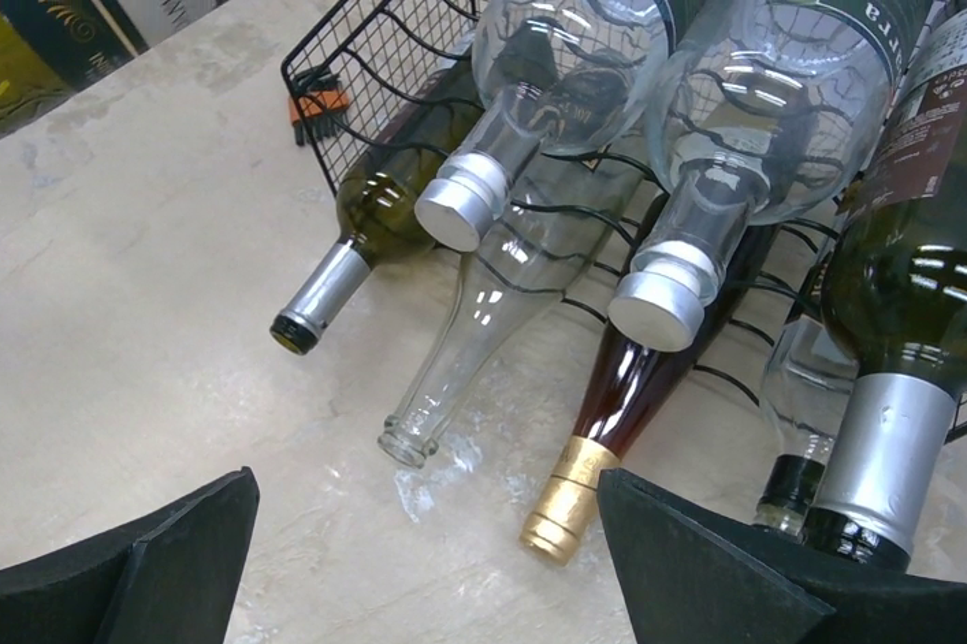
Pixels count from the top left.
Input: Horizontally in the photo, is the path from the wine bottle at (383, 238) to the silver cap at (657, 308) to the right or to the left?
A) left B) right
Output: B
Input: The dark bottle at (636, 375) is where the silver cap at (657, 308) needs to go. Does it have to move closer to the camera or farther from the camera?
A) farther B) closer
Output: A
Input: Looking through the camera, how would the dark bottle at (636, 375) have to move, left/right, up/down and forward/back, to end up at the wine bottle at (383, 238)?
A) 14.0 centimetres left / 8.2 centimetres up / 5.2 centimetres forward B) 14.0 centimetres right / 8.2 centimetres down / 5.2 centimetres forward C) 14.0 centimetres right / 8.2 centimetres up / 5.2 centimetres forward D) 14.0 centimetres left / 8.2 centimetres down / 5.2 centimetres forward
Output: A
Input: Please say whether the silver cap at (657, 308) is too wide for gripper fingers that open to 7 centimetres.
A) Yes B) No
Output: B
